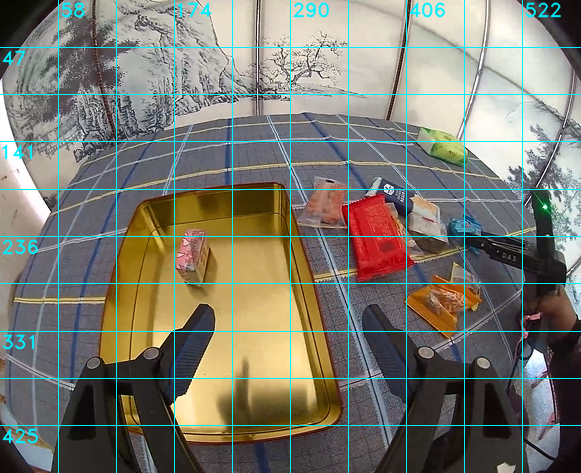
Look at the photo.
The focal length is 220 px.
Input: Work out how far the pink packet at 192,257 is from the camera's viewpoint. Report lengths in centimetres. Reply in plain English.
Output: Maybe 19.8cm.
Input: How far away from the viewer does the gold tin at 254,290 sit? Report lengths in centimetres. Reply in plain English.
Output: Roughly 21.4cm.
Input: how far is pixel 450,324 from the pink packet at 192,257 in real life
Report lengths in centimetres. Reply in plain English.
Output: Approximately 27.0cm.
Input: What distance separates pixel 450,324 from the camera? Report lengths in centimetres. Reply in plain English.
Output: Approximately 18.0cm.
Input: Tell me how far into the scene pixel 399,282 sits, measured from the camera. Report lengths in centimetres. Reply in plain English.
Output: 22.7cm, roughly.
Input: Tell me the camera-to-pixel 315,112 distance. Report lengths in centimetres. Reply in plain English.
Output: The camera is 67.1cm from pixel 315,112.
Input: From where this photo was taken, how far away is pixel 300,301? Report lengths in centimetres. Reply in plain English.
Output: Somewhere near 20.9cm.
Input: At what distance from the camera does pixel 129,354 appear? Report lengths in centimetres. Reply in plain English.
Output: Looks like 15.7cm.
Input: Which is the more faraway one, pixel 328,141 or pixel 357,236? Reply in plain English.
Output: Pixel 328,141, by depth.
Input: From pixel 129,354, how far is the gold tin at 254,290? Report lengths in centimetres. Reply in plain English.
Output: My estimate is 14.7cm.
